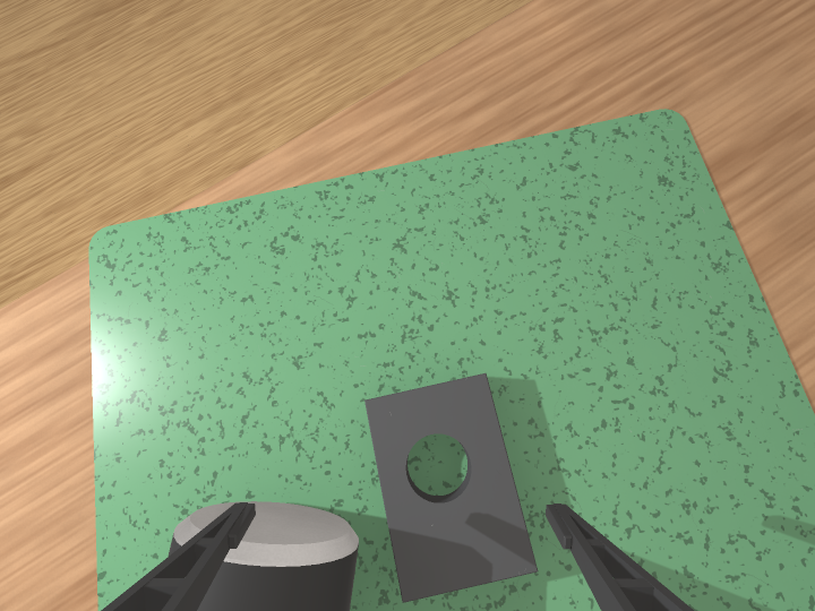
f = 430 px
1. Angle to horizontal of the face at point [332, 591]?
60 degrees
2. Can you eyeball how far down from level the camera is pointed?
76 degrees
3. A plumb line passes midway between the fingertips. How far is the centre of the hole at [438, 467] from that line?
1.5cm
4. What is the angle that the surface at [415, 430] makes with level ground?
0 degrees
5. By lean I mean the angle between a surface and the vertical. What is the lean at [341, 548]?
16 degrees
